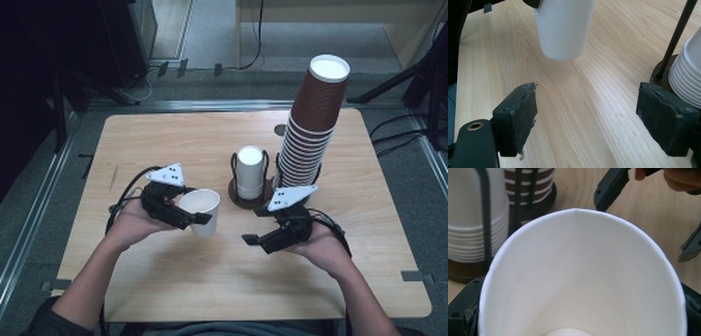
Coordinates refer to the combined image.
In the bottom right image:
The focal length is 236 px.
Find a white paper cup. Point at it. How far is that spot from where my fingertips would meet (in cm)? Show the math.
Where the fingertips would meet: at (570, 300), depth ≈ 11.2 cm
White paper cup: at (579, 314), depth ≈ 12.3 cm
Ahead = object depth - fingertip depth = 12.3 - 11.2 = 1.1 cm
Right of the fingertips ≈ 0.6 cm
Down from the fingertips ≈ 0.8 cm
Straight-line distance = √(ahead² + right² + down²) = √(1.1² + 0.6² + 0.8²) = 1.5 cm
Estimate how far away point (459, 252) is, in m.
0.21
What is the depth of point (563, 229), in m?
0.09
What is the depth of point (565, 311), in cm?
12.3
